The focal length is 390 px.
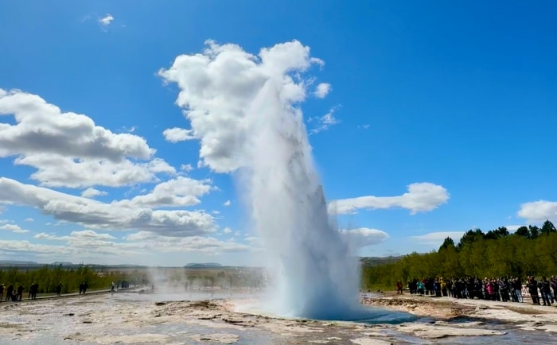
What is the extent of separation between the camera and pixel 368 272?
79750mm

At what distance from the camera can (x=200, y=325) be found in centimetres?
1761

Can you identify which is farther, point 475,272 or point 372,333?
point 475,272

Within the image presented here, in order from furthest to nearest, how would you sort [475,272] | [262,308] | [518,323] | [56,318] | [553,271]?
1. [475,272]
2. [553,271]
3. [262,308]
4. [56,318]
5. [518,323]

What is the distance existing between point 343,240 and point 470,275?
36353 mm

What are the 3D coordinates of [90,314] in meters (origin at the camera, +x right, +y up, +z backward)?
(-11.14, -8.41, -23.14)

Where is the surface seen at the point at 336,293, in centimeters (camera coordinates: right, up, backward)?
(347, -721, -2322)

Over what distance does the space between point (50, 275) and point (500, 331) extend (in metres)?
56.1

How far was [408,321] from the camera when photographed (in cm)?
1945

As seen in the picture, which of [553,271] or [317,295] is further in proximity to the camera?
[553,271]

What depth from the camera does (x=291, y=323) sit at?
17.9 metres

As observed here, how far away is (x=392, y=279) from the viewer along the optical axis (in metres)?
64.8

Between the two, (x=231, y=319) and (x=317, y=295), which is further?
(x=317, y=295)

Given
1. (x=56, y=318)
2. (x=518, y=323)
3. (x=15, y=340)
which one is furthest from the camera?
(x=56, y=318)

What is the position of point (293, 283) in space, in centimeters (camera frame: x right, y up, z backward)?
(89, -671, -2364)

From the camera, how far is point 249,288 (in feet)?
219

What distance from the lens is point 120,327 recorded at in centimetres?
1723

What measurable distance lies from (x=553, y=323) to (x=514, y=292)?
11.4 m

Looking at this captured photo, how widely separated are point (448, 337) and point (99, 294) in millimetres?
45126

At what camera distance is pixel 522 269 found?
46.1 meters

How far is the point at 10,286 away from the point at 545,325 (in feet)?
127

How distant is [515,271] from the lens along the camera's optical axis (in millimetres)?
46281

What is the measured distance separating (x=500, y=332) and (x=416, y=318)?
243 inches
